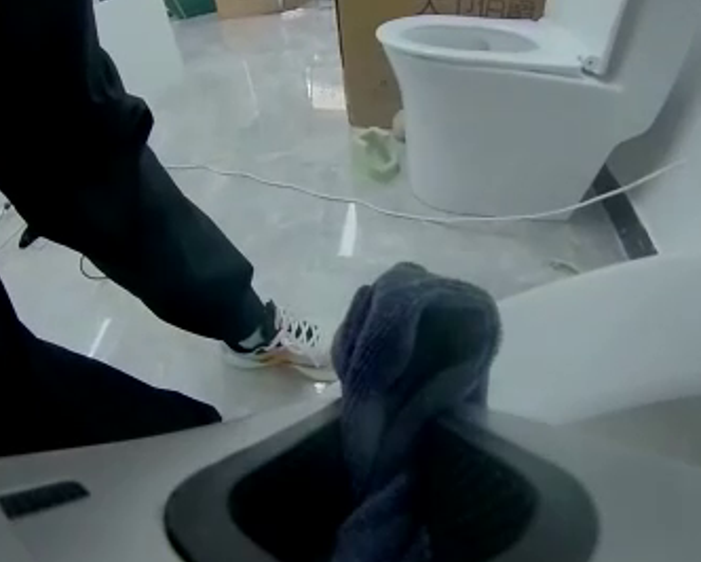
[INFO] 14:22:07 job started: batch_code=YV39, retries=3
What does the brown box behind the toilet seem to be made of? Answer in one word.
Cardboard
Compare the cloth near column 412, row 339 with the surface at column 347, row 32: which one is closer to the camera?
In the depth comparison of the cloth near column 412, row 339 and the surface at column 347, row 32, the closer one is the cloth near column 412, row 339.
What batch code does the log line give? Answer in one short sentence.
The batch code is YV39.
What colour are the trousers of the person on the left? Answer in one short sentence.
The person's trousers are black.
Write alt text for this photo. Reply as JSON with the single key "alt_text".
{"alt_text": "A dark blue cloth in front of a black-rimmed opening, with a person's leg on the left and a white toilet on a shiny floor behind."}
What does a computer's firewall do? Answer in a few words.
Filters network traffic
